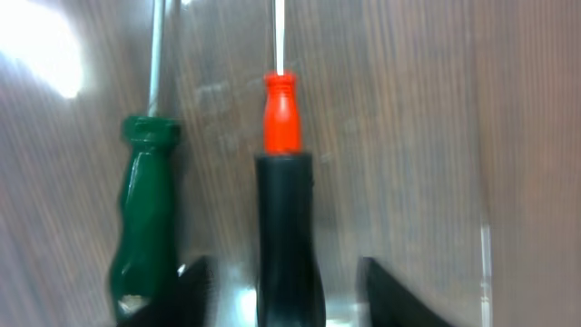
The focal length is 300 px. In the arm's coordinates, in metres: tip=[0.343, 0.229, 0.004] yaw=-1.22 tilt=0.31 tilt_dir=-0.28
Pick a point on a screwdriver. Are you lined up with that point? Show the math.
Screwdriver: pixel (291, 300)
Spot straight below the gripper: (287, 270)
Gap right in the image ≈ 0.000 m
Gap up in the image ≈ -0.003 m
Image right, in the arm's axes = (cos(yaw), sin(yaw)) = (cos(-1.22), sin(-1.22)) = (0.344, -0.939)
Image up, in the arm's axes = (-sin(yaw), cos(yaw)) = (0.939, 0.344)
Move = gap right × image right + gap up × image up = 0.000 × (0.344, -0.939) + (-0.003) × (0.939, 0.344) = (-0.003, -0.001) m
Target = tip + move = (0.343, 0.229) + (-0.003, -0.001) = (0.340, 0.228) m
Length of the move = √((-0.003)² + (-0.001)²) = 0.003 m
Lined up (within 0.02 m)? 0.003 < 0.02, so yes
